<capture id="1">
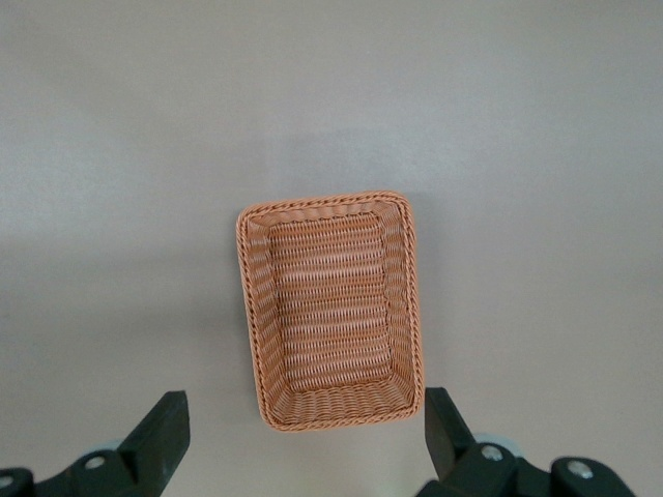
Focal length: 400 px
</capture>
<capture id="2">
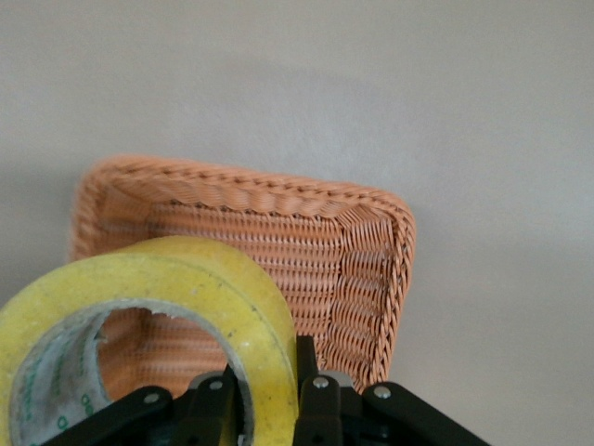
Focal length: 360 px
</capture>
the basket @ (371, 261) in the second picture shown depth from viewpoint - 11.9 in
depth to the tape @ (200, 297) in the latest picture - 4.7 in
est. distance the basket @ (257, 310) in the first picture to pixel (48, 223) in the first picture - 13.9 in
